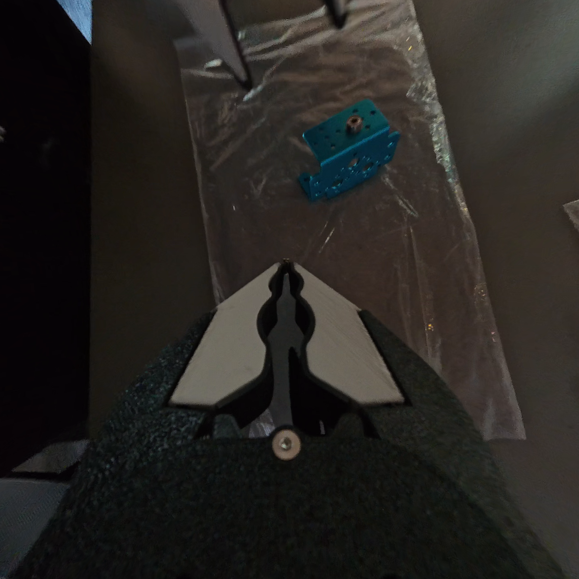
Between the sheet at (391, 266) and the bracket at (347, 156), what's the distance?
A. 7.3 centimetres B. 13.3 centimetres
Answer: A. 7.3 centimetres
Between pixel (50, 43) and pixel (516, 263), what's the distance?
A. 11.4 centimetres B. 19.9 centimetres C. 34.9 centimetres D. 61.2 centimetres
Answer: C. 34.9 centimetres
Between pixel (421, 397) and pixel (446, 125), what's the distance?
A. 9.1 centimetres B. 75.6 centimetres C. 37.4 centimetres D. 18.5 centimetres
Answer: D. 18.5 centimetres
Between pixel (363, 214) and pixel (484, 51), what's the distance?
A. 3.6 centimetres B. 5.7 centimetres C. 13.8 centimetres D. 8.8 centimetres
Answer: C. 13.8 centimetres
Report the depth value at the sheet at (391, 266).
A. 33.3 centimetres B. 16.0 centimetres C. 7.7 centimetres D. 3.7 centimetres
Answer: B. 16.0 centimetres
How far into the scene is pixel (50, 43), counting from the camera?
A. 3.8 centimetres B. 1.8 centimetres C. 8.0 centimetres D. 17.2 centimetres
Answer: D. 17.2 centimetres
